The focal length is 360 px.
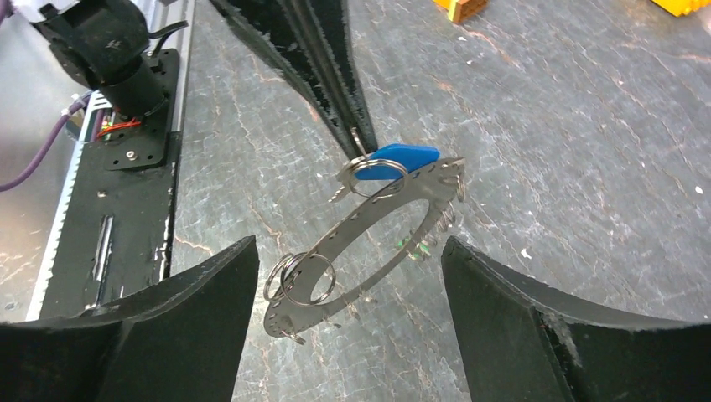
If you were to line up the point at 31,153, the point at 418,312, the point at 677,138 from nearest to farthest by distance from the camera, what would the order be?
the point at 418,312 < the point at 677,138 < the point at 31,153

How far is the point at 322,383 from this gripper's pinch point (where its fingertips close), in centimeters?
21.1

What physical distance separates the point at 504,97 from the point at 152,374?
467 millimetres

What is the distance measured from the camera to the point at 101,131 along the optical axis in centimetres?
43.0

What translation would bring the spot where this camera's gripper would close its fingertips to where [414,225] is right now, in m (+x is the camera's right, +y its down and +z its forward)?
(0.064, 0.007, 0.222)

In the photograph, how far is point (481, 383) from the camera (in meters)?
0.104

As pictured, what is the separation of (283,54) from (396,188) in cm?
6.6

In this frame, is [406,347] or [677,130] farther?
[677,130]

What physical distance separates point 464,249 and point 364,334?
226mm

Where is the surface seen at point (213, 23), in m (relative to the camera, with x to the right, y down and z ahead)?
(-0.212, -0.269, 0.543)

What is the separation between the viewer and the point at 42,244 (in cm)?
38.0

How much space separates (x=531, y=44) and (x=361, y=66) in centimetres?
23.2

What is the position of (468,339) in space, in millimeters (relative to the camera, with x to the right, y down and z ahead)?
(37, 44, 116)

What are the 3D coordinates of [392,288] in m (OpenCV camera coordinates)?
(0.037, 0.081, 0.342)

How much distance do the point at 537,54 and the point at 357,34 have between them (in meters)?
0.246

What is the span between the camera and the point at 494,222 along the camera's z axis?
1.209ft

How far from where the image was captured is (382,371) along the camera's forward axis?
0.309 m

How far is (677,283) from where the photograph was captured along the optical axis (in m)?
0.331

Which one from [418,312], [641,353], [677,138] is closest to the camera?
[641,353]

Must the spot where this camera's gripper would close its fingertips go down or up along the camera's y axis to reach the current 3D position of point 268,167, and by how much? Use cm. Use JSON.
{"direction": "up", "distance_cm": 5.7}

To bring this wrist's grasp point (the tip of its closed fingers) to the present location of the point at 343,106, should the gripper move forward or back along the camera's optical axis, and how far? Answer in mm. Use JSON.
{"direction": "back", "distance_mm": 31}

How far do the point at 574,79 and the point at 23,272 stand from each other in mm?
662

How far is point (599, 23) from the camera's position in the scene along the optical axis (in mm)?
500

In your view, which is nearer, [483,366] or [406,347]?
[483,366]

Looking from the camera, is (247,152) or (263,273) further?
(247,152)

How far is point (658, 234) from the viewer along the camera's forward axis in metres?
0.353

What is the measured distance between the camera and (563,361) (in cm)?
6.3
